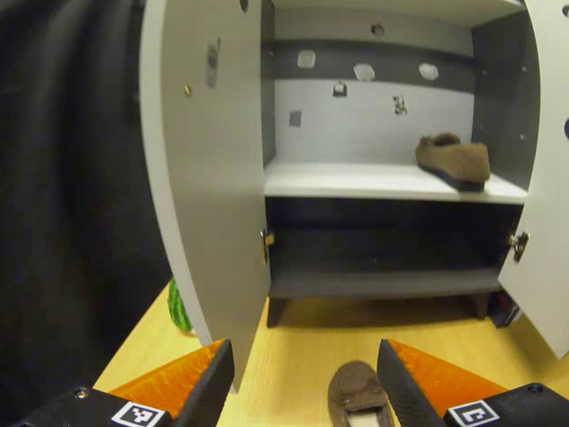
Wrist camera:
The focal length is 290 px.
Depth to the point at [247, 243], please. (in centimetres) Approximately 36.3cm.
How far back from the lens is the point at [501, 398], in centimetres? I'd say 5.6cm.
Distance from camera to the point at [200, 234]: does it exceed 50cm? No
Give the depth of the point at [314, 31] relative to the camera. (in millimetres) Depth: 482mm.
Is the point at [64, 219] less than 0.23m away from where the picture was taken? No
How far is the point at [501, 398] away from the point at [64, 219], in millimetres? 683mm
